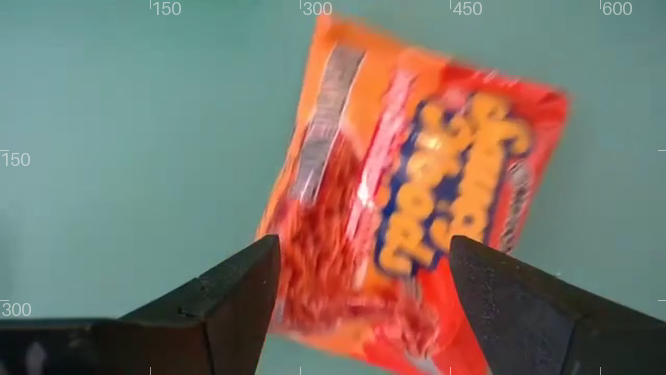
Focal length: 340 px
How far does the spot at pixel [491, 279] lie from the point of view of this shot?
Roughly 3.2 inches.
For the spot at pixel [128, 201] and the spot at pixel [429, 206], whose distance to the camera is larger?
The spot at pixel [128, 201].
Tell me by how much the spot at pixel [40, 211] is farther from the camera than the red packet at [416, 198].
Roughly 0.9 inches.
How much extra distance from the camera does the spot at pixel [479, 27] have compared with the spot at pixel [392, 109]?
Roughly 1.1 inches.
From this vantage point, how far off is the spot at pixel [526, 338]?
Roughly 2.8 inches.
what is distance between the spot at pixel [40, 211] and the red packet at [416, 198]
Roughly 7.2 inches.
